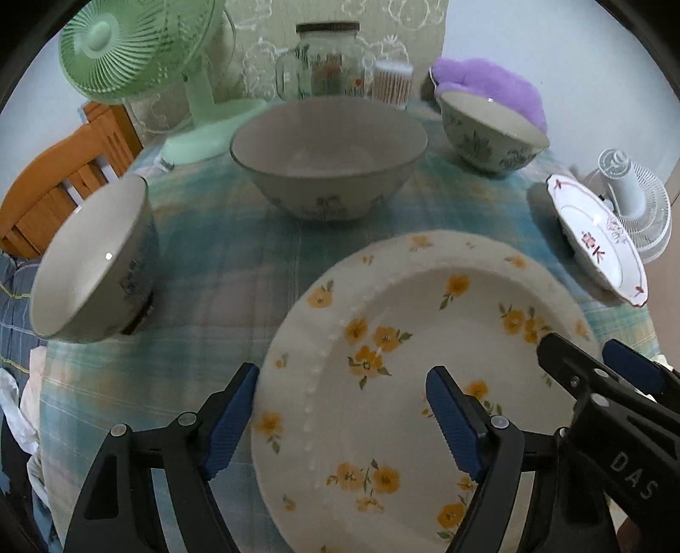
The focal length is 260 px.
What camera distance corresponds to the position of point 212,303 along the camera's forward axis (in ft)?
0.515

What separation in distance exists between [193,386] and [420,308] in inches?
5.49

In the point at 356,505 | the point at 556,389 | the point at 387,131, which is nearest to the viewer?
the point at 356,505

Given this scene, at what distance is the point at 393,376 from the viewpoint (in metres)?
0.128

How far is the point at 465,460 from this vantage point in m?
0.065

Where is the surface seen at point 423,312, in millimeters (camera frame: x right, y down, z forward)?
(44, 9, 139)

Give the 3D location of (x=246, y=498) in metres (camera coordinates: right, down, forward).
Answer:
(-0.052, 0.108, 0.102)

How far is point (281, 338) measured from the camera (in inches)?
4.48

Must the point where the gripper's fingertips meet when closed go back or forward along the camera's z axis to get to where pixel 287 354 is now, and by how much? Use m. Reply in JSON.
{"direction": "back", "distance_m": 0.020}

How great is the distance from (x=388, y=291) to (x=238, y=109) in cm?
34.0

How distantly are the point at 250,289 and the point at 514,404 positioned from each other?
0.586ft

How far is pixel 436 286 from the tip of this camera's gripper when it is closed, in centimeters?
6.6

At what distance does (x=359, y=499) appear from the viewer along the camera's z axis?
9.1 centimetres

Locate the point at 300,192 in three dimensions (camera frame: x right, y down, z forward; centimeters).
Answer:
(-2.1, -5.3, 12.4)

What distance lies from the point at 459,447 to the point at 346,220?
0.164m

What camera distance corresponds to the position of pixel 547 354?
0.093m

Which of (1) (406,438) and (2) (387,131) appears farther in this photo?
(2) (387,131)

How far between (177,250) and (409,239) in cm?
17.5

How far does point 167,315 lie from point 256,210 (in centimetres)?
10.8

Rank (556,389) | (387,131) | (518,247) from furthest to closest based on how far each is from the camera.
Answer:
1. (518,247)
2. (387,131)
3. (556,389)

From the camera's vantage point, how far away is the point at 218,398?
83mm

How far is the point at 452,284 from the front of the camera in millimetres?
138

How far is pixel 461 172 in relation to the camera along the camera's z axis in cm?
23.0

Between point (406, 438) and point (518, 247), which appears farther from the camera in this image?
point (518, 247)

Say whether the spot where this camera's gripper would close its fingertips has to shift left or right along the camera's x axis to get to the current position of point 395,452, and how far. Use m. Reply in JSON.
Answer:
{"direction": "right", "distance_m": 0.026}

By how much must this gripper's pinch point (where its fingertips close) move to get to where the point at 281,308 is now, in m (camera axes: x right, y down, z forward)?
(-0.037, -0.028, 0.025)

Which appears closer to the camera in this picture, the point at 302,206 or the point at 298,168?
the point at 302,206
